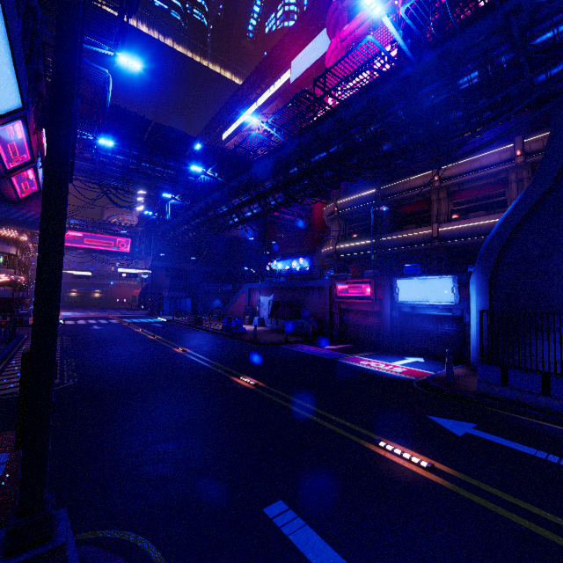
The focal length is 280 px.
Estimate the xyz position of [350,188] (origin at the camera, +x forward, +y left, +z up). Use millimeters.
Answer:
(29844, -7321, 9839)

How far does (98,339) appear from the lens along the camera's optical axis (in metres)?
19.6

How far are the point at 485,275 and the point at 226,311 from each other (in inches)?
1152

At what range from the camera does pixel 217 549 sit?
11.8 feet

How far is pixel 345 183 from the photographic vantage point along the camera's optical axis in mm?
30016

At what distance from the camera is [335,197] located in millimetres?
31266

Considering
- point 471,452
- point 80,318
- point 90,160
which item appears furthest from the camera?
point 80,318

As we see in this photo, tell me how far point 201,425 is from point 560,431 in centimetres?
916

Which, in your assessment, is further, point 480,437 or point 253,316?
point 253,316

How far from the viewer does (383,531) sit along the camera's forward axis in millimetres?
3932

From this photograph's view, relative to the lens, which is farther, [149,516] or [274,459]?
[274,459]

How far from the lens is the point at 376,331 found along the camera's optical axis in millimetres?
20141

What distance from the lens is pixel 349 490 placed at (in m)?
4.77

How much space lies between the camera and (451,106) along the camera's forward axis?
1177cm

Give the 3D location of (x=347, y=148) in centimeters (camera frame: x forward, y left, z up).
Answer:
(1523, -354, 721)

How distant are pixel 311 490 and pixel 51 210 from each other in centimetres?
539

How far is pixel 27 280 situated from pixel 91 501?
4104 cm

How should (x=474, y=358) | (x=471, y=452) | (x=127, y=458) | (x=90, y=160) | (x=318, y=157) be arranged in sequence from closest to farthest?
(x=127, y=458), (x=471, y=452), (x=474, y=358), (x=318, y=157), (x=90, y=160)

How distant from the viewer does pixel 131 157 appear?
2908cm

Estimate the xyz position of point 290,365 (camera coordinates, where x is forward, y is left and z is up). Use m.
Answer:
(13.58, -0.45, -4.05)

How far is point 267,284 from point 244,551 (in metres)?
26.2

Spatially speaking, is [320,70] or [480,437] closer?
[480,437]

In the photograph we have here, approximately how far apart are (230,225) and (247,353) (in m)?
16.1
